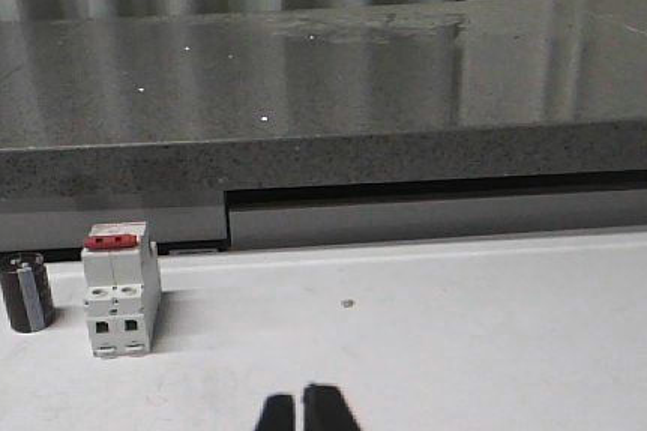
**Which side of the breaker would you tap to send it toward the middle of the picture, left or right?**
left

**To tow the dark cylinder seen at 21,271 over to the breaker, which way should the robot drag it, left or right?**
right

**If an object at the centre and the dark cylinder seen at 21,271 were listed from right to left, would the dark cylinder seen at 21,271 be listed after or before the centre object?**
after

